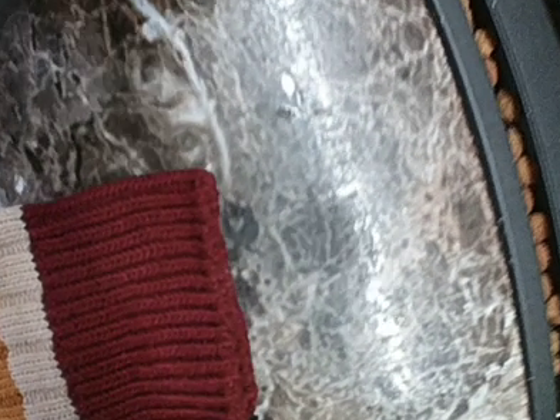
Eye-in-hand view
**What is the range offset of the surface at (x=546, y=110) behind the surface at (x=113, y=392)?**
About 0.025 m.

